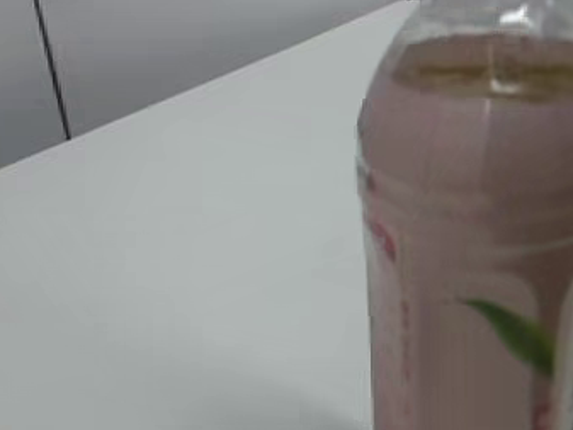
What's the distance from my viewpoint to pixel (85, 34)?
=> 671 millimeters
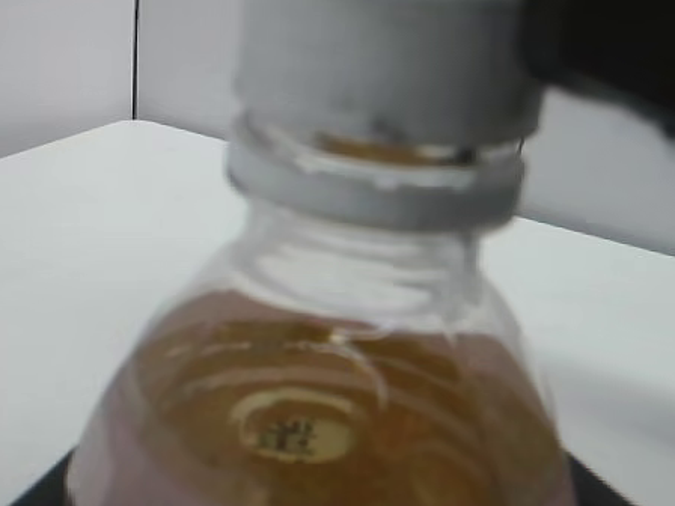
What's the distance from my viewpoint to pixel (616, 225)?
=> 631 millimeters
